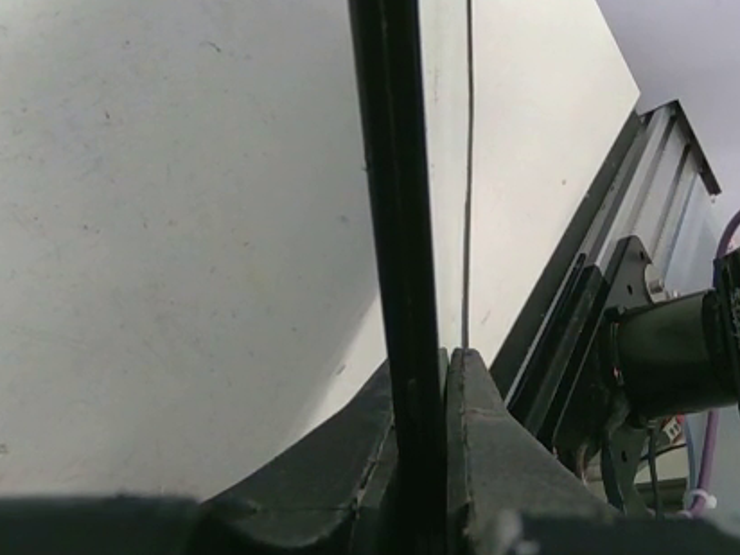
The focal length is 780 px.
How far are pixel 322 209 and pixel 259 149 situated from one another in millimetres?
32

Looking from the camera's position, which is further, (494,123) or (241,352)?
(494,123)

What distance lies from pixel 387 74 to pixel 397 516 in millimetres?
50

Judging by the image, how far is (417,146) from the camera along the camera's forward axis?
0.228 feet

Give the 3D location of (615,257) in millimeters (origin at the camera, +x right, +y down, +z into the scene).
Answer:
(148, -12, 455)

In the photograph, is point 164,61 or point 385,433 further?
point 164,61

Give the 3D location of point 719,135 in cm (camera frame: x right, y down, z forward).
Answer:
(29.4, -12.0, 62.3)

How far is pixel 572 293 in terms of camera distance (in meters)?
0.408

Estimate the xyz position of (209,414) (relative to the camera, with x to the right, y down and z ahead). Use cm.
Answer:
(-4.6, 3.9, 23.2)

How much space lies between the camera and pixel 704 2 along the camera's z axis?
0.566 metres

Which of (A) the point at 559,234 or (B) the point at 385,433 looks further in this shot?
(A) the point at 559,234

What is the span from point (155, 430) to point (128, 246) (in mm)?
52

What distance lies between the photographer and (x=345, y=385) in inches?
10.82

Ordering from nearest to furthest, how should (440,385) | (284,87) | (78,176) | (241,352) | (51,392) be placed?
1. (440,385)
2. (51,392)
3. (78,176)
4. (241,352)
5. (284,87)

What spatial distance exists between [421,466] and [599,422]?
314 millimetres

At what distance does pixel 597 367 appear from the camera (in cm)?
39.7

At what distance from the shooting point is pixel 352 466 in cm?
8.9

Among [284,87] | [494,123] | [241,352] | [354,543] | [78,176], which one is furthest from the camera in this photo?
[494,123]

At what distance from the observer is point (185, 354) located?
9.13 inches

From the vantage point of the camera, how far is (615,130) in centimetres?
52.5

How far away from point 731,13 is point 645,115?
3.90 inches

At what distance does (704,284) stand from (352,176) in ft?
1.270

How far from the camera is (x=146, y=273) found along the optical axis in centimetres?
22.9
